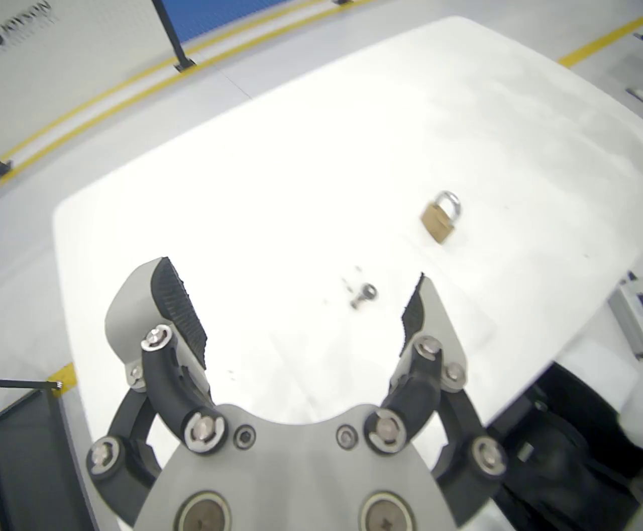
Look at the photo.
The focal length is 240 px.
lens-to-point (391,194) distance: 33.7cm.
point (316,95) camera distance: 43.5cm.
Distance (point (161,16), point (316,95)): 179.3cm.
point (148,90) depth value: 152.0cm.
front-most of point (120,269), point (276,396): Point (276,396).
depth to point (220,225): 34.1cm.
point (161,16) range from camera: 134.1cm.
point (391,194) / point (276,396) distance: 29.6cm.
